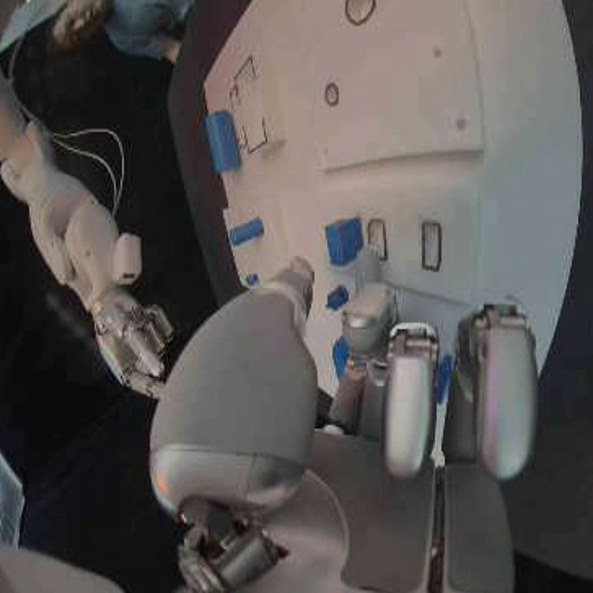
**The blue block at pixel (344, 240) — depth? Measure in inches. Roughly is fine.**
5

**Camera-wise, point (380, 224) or point (443, 77), which is closer?**
point (443, 77)

**Which is further off, point (274, 204) or point (140, 456)?**
point (140, 456)

**depth of point (298, 132)
Measure in inches. Roughly is fine.**
6

**Quick sanity check: point (279, 80) more than 4 inches out from the camera? Write 1 for yes and 0 for no.**
1

